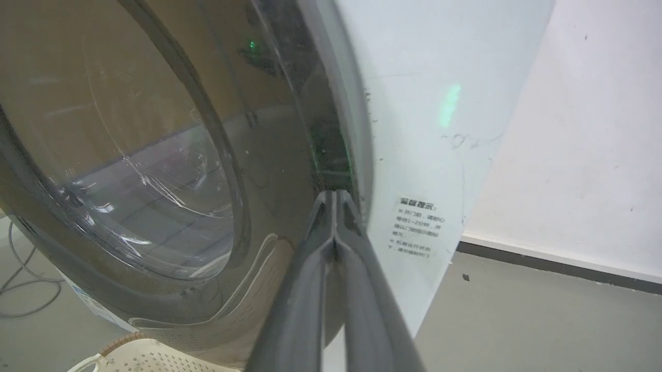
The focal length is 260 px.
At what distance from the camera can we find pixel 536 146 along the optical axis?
1.965ft

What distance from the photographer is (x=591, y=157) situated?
583 mm

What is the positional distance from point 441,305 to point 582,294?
1.497ft

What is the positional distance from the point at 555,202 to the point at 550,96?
29.9 centimetres

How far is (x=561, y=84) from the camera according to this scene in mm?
521

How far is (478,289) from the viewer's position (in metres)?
0.710

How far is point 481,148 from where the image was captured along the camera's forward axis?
0.431ft

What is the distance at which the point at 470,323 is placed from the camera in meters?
0.621

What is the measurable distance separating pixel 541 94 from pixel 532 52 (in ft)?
1.947

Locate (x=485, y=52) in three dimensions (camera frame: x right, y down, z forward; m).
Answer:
(0.071, -0.060, 0.112)

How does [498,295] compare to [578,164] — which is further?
[498,295]

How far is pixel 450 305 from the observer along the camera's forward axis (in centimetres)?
66.1

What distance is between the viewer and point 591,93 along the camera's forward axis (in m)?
0.516

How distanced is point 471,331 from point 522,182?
0.404 m

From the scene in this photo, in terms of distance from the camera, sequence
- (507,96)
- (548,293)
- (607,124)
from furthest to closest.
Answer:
(548,293) > (607,124) > (507,96)

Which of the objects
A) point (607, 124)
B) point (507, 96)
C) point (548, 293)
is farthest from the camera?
point (548, 293)

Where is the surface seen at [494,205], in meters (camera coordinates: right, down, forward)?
(0.465, 0.060, 0.703)

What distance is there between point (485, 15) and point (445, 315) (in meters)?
0.710

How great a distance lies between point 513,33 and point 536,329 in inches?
31.66

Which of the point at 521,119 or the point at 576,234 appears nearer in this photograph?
the point at 521,119

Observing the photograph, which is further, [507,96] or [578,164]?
[578,164]

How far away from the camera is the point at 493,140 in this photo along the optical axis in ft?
0.420

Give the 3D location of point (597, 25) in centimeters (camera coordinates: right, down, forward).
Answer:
(52.6, -31.3, 45.4)
